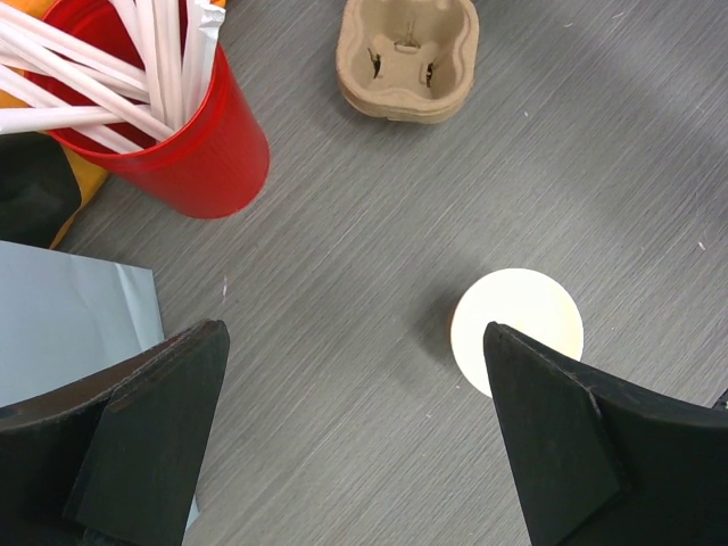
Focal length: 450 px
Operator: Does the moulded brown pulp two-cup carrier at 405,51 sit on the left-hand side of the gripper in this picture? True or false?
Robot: False
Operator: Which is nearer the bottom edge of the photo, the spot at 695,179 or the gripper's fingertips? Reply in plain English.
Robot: The gripper's fingertips are nearer the bottom of the photo than the spot at 695,179.
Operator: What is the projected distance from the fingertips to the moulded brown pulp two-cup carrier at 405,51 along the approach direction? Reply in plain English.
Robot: I'd say 30.6 cm.
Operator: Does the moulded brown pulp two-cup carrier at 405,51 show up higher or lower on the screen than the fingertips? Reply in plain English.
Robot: The moulded brown pulp two-cup carrier at 405,51 is higher in the photo.
